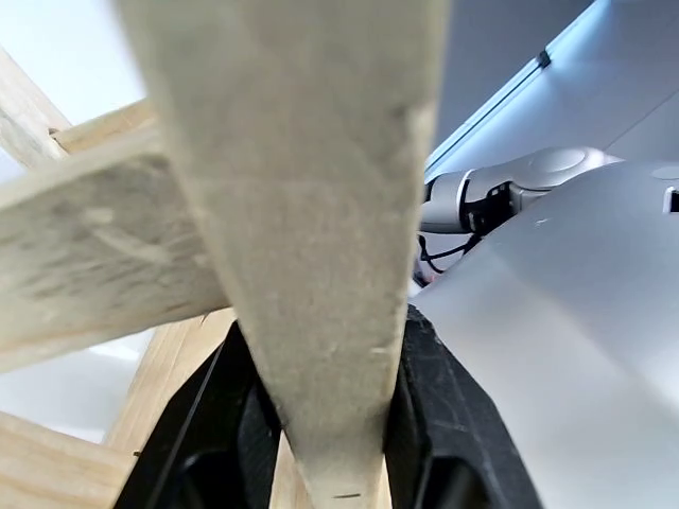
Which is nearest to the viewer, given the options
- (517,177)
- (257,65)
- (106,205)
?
(257,65)

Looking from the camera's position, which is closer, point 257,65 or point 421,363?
point 257,65

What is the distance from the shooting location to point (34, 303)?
0.210ft

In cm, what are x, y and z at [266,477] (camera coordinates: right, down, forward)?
(-1.4, 4.0, 6.4)

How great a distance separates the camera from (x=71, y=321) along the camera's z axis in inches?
2.61

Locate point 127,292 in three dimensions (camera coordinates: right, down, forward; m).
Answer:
(-0.041, 0.003, 0.063)

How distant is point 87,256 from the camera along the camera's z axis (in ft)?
0.191

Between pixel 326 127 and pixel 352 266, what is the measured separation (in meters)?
0.020

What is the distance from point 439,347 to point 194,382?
0.049 meters

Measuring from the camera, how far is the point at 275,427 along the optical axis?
68mm

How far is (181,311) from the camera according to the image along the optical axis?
0.065m

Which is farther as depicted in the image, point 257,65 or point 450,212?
point 450,212

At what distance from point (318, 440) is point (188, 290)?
0.138 feet

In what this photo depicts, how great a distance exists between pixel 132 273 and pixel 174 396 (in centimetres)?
2.5

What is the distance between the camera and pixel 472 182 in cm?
33.4

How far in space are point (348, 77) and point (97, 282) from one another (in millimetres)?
59

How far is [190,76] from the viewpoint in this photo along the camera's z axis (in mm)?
32

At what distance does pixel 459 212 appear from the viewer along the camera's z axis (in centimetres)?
34.2

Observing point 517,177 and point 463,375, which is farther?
point 517,177

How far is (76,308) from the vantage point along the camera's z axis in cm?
6.4

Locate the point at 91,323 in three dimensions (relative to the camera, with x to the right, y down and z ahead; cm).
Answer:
(-5.1, 0.9, 6.7)

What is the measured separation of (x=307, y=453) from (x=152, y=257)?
0.054 m

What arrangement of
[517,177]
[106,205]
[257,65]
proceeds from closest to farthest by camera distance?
[257,65] < [106,205] < [517,177]
